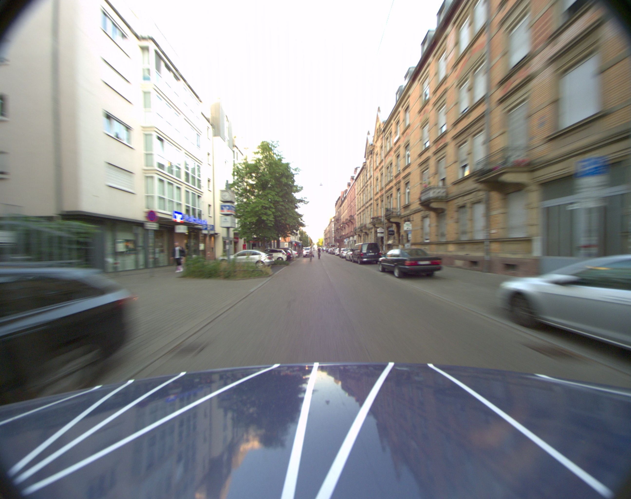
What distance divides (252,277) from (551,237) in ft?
42.9

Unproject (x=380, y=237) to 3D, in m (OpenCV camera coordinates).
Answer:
(8.45, -1.91, 29.34)

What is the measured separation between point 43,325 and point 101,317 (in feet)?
1.84

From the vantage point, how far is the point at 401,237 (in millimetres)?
22450

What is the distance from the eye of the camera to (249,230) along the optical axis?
18.5 m

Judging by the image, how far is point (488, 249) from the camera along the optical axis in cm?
1100

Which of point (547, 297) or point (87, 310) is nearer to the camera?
point (87, 310)

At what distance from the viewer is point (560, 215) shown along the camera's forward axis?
26.4 ft

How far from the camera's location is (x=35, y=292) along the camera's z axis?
2.24 metres

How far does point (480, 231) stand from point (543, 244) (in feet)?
11.1

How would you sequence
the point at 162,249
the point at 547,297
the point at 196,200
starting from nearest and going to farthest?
the point at 547,297
the point at 162,249
the point at 196,200

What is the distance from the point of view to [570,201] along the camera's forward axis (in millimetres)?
7705

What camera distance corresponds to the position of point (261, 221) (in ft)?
64.2

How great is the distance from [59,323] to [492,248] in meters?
14.2

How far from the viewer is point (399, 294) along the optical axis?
25.5 ft

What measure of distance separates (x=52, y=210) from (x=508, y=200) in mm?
21338

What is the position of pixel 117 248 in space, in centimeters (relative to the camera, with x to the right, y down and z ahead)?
(-1137, -17, 1266)

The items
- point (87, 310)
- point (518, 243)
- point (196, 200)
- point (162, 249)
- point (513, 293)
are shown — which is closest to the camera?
point (87, 310)

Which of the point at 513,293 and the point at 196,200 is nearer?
the point at 513,293

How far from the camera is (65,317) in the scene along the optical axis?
2376 millimetres

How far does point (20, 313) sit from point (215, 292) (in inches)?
259

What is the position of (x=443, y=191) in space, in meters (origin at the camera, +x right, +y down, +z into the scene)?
(8.29, -3.93, 14.43)

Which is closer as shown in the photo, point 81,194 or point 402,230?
point 81,194
